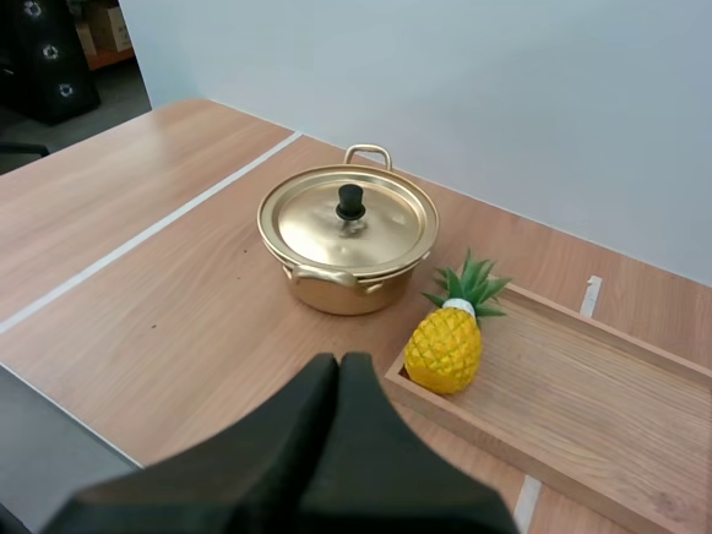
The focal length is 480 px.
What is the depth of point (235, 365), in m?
0.401
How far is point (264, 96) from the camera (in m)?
0.699
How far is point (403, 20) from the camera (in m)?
0.528
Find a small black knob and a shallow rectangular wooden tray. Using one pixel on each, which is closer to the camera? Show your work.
Small black knob: at (352, 202), depth ~ 43.2 cm
Shallow rectangular wooden tray: at (588, 406), depth ~ 39.1 cm
Depths: 39.1 < 43.2
Closer to the camera: shallow rectangular wooden tray
